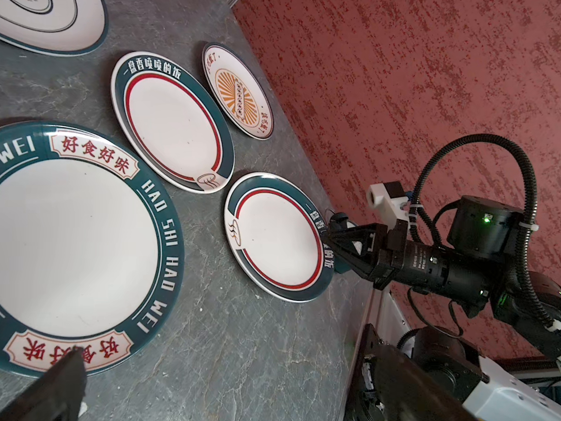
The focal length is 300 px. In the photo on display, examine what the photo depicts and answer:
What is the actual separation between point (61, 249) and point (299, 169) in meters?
0.496

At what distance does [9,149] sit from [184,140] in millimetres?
194

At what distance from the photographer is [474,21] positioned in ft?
1.960

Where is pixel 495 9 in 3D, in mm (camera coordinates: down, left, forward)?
(-337, -375, 583)

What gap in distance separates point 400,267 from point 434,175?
0.371 metres

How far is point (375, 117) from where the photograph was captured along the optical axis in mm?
701

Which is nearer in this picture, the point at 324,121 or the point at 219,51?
the point at 219,51

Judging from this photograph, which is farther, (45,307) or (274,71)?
(274,71)

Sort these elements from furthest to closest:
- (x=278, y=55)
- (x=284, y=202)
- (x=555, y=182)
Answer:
(x=278, y=55)
(x=555, y=182)
(x=284, y=202)

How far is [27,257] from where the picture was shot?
177 mm

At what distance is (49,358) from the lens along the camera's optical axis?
165 mm

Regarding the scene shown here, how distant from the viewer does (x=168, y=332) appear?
25.5 centimetres

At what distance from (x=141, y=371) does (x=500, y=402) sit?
0.408 metres

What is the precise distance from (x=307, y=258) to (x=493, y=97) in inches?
18.40

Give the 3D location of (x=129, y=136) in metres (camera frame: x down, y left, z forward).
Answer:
(-0.068, 0.148, 0.266)

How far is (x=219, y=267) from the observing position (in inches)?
13.24

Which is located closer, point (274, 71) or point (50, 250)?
point (50, 250)

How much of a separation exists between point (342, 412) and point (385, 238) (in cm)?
22.9

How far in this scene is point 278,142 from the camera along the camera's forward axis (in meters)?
0.602

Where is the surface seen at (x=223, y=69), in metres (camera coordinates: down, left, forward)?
(-0.235, 0.103, 0.508)

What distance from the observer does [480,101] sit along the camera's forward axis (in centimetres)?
63.1

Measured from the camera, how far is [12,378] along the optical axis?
15.7cm

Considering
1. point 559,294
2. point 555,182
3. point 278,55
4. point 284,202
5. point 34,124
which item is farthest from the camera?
point 278,55
